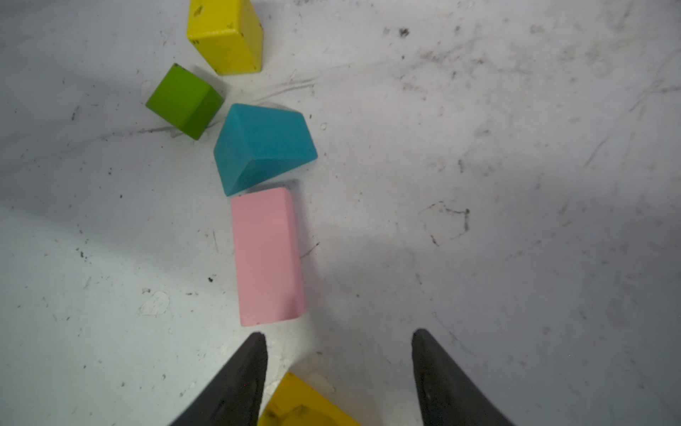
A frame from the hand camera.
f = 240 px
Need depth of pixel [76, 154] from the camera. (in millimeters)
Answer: It's about 156 millimeters away.
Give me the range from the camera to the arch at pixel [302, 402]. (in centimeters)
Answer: 10.6 centimeters or so.
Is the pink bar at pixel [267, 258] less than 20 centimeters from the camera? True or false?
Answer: True
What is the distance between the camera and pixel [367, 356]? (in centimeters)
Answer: Pixel [367, 356] sits about 12.0 centimeters away.
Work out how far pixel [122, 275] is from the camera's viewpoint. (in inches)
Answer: Looks like 5.5 inches.
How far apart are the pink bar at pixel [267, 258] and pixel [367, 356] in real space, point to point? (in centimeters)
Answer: About 6.8 centimeters apart.
